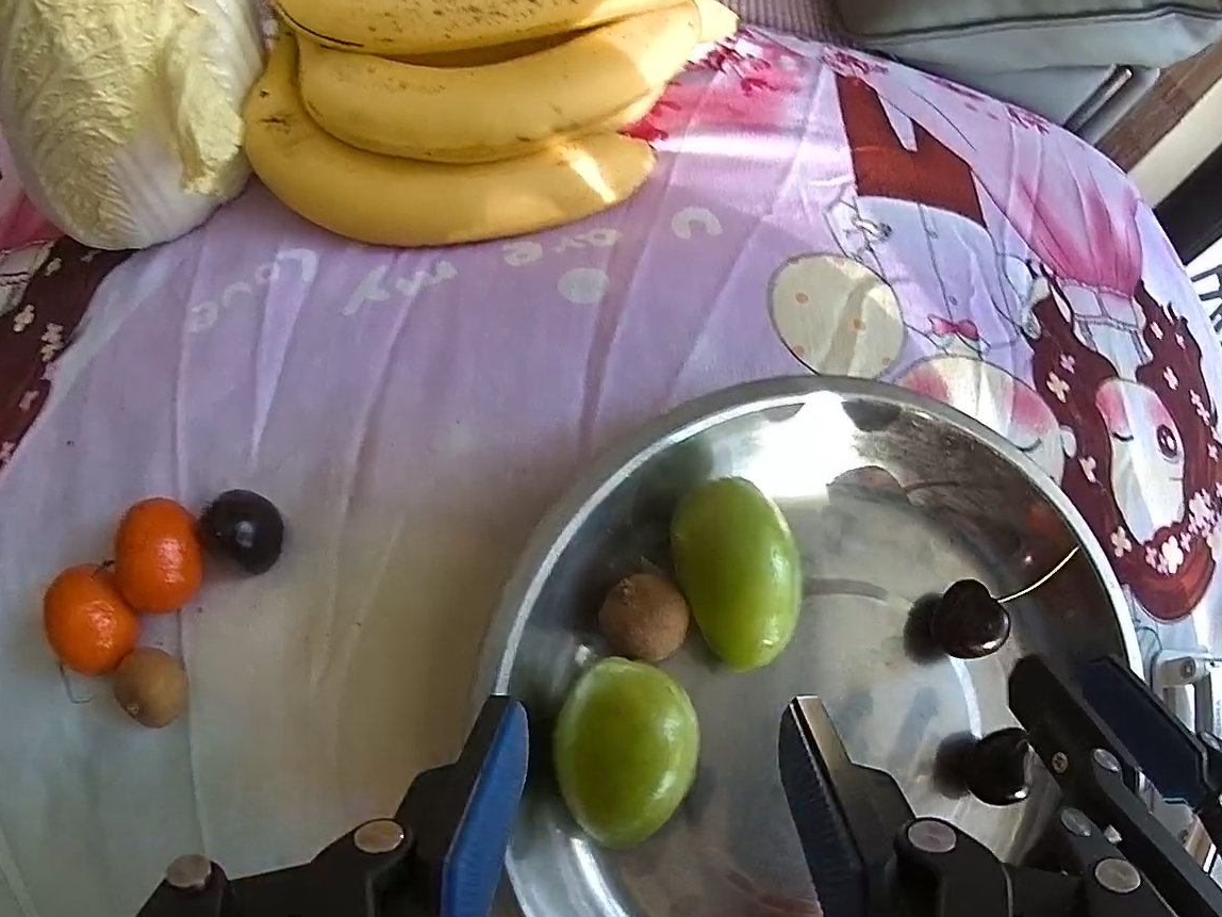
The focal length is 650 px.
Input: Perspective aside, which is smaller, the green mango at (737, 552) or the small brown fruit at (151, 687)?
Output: the small brown fruit
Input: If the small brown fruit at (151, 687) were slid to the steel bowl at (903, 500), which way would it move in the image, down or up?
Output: up
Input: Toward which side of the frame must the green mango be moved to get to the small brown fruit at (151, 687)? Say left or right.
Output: left
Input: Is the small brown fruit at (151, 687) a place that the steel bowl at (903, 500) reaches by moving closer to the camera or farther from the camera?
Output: closer
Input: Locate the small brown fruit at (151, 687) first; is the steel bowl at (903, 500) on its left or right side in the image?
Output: right
